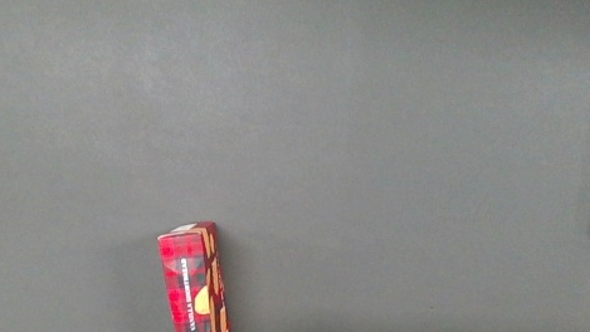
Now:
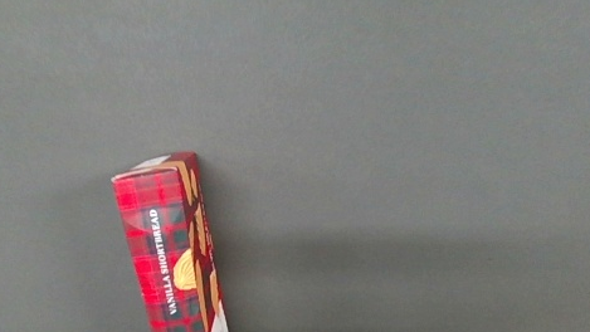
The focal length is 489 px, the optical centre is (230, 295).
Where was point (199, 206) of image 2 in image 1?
[215, 259]
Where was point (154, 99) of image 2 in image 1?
[187, 185]
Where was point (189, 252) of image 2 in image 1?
[206, 288]
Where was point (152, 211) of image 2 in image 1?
[183, 260]
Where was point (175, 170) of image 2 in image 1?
[199, 233]
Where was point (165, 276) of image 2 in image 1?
[189, 303]
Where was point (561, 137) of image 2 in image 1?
[478, 221]
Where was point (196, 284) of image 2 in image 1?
[210, 312]
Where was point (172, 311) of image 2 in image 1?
[192, 328]
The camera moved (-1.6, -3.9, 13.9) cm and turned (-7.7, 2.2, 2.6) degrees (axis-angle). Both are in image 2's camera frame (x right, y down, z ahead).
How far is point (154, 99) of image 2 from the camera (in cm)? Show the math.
Same point in image 1: (187, 185)
Lens distortion: small
With the camera's turn undone = (187, 185) rotated by (7.7, -2.2, -2.6) degrees = (159, 115)
Shift in y = 115 - 99 = 16 px
Pixels from centre = 115 - 295 = -180 px
Depth = (focal length * move down - pixels from centre * move ahead) / shift = (489 * (-3.9) - (-180) * 13.9) / 16 = (-1907.1 - (-2502)) / 16 = 594.9 / 16 = 37.2 cm
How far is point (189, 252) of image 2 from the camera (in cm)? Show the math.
Same point in image 1: (206, 288)
Lens distortion: small
With the camera's turn undone = (206, 288) rotated by (7.7, -2.2, -2.6) degrees = (185, 223)
Shift in y = 223 - 252 = -29 px
Pixels from centre = 223 - 295 = -72 px
Depth = (focal length * move down - pixels from centre * move ahead) / shift = (489 * (-3.9) - (-72) * 13.9) / (-29) = (-1907.1 - (-1000.8)) / (-29) = -906.3 / (-29) = 31.3 cm
